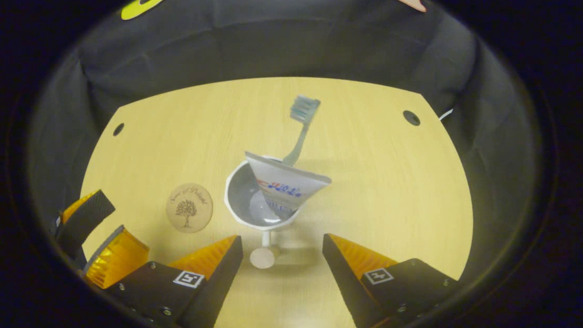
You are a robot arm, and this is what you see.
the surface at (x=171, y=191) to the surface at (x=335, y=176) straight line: 28.5 centimetres.
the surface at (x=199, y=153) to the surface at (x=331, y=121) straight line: 26.4 centimetres.
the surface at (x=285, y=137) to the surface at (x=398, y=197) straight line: 23.5 centimetres.
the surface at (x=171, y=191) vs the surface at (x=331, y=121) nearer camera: The surface at (x=171, y=191).
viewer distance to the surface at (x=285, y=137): 29.8 centimetres.
